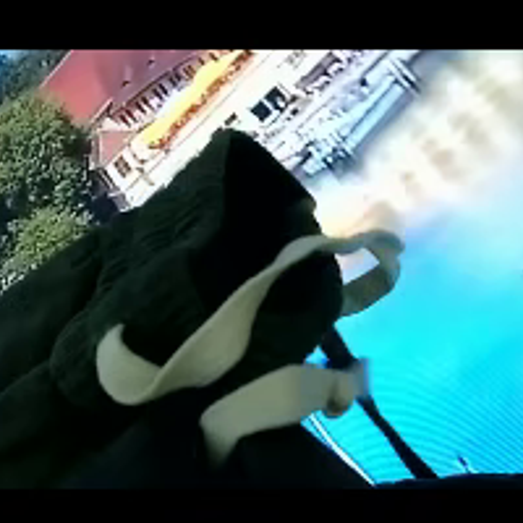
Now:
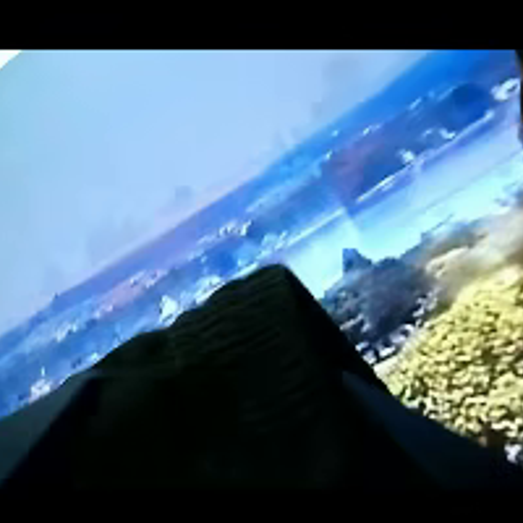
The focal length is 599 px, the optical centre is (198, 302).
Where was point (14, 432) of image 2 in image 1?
on the gripper
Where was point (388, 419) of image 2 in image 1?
on the gripper
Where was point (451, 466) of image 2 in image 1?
on the gripper
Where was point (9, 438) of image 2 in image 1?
on the gripper
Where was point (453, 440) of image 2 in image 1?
on the gripper
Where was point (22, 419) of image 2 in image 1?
on the gripper
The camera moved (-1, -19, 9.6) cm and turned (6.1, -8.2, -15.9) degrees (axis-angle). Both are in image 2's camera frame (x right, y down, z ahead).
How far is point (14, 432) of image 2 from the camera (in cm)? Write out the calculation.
Match in image 1: it moves with the camera, so can't triangulate
Estimated depth ~ 14.5 cm
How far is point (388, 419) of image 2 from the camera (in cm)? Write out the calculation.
Match in image 1: it moves with the camera, so can't triangulate
Estimated depth ~ 15.6 cm
